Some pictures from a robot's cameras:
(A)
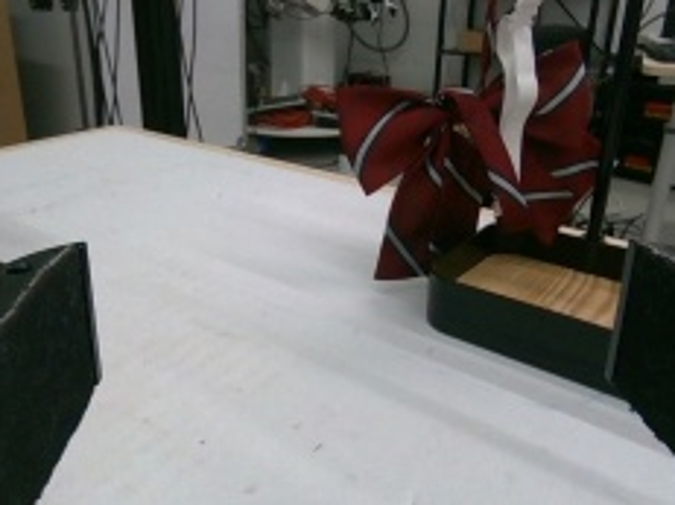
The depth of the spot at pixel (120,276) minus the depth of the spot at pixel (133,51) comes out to -119 cm.
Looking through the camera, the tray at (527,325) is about 29 cm away.
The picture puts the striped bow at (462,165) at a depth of 35 cm.
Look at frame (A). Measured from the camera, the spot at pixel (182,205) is 49 cm away.
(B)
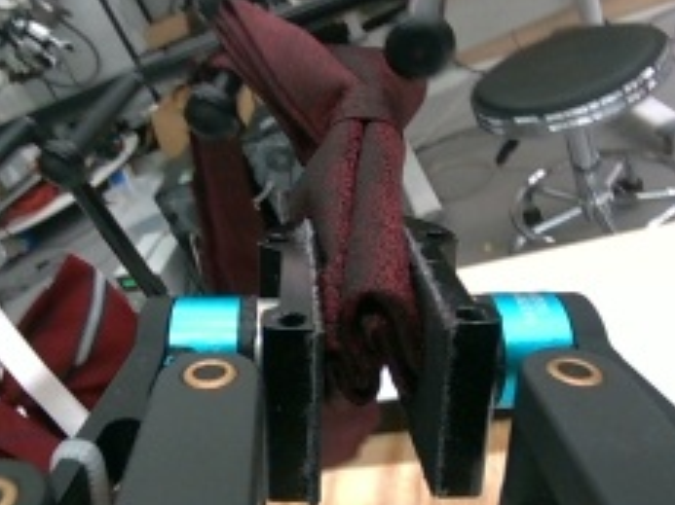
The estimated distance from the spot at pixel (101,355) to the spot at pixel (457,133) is 187 cm.
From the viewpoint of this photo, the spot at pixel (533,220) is 141 cm away.
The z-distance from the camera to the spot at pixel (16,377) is 22 cm.
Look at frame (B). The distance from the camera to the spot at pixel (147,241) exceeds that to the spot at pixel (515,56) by 65 cm.
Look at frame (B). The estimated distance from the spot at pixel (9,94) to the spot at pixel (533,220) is 229 cm.
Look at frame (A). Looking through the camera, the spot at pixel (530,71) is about 31 cm away.
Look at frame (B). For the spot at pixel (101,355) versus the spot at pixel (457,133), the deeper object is the spot at pixel (457,133).
